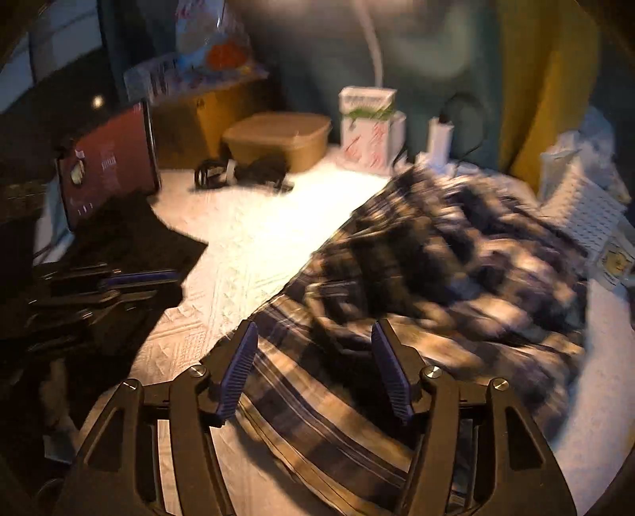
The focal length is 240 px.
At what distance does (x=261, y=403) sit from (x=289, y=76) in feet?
1.51

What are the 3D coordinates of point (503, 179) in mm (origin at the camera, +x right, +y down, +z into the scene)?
(283, -115, 267)

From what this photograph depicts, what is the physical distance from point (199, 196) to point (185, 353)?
0.23 metres

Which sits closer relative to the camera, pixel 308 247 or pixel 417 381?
pixel 417 381

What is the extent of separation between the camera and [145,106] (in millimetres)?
264

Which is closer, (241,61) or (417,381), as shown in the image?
(417,381)

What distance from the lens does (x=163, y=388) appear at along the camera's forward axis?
6.4 centimetres

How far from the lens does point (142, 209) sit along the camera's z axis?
269 mm

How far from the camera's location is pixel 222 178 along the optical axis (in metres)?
0.32

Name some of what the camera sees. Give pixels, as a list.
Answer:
- tablet (107,166)

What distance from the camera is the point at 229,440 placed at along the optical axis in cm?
12.6

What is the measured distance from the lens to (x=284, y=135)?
1.010ft

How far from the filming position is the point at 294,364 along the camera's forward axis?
15.7 cm

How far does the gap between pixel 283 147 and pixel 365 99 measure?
126 millimetres

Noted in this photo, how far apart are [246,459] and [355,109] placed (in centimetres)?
37.0

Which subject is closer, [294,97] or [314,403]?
[314,403]

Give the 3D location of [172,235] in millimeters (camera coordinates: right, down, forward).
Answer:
(-171, -25, 257)

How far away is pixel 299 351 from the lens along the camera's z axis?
162 millimetres
